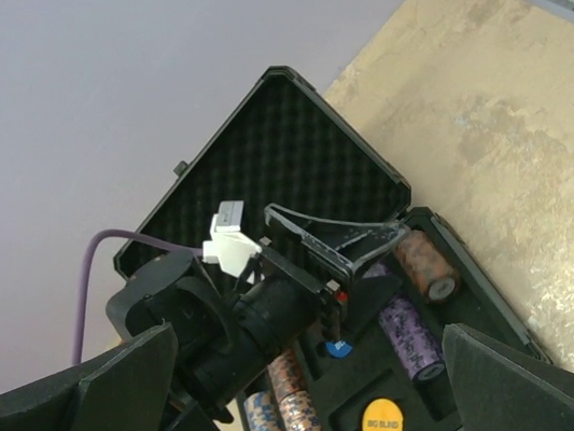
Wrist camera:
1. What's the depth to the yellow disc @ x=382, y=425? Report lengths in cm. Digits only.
44.7
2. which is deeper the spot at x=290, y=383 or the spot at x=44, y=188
spot at x=44, y=188
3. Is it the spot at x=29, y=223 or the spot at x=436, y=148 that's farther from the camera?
spot at x=29, y=223
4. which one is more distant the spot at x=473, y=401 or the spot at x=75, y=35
spot at x=75, y=35
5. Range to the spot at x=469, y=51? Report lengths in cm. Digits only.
58.3
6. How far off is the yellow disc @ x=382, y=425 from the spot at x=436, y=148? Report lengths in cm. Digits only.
32.4
